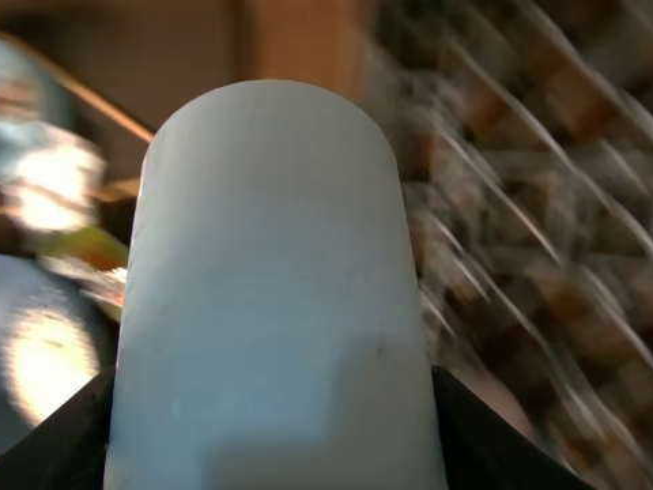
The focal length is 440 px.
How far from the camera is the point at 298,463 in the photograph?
63mm

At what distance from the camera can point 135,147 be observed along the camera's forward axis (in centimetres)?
35.0

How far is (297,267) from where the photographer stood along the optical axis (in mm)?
76

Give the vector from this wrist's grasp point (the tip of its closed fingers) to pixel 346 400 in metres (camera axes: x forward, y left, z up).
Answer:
(-0.026, -0.012, 0.010)

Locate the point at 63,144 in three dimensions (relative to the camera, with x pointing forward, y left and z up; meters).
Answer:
(0.340, 0.215, 0.082)

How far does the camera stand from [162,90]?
1.104 ft

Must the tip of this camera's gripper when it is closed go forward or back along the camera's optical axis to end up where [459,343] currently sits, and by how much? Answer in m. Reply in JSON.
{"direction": "forward", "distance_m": 0.202}

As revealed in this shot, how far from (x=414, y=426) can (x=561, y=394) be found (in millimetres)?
252

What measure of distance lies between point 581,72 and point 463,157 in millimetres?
73

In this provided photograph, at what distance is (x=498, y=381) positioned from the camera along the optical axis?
0.29m

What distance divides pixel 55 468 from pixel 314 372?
0.04 m

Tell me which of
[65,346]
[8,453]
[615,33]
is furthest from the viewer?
[65,346]

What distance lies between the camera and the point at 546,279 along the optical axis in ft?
0.89

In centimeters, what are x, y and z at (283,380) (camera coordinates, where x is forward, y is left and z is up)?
(6.7, 0.7, -2.1)

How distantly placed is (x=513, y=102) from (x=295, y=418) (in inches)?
9.95

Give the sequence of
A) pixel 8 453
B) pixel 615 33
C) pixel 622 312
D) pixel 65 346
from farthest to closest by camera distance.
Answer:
pixel 65 346
pixel 622 312
pixel 615 33
pixel 8 453

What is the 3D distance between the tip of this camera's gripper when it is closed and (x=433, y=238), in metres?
0.21

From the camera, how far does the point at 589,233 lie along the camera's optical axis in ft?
0.85

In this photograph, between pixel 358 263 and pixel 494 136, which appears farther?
pixel 494 136

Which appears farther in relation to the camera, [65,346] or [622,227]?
[65,346]

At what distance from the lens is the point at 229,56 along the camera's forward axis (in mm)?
318

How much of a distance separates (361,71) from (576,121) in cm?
13.0

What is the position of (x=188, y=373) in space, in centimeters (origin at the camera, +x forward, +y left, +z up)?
(6.8, 2.2, -2.0)

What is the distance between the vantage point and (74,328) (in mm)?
386

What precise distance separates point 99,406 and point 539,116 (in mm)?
265

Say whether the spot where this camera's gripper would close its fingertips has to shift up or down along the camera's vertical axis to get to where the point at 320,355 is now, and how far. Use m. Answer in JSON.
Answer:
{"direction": "up", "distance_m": 0.017}
